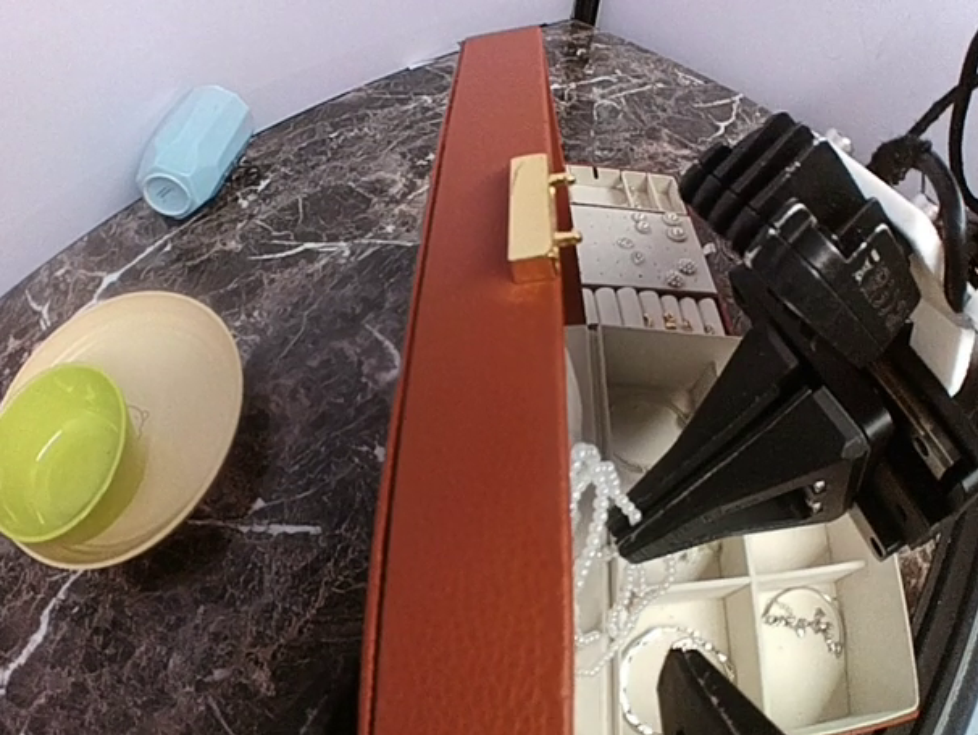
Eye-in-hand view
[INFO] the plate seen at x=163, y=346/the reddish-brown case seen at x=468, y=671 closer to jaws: The reddish-brown case
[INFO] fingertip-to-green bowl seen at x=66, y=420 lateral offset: 28.2 cm to the left
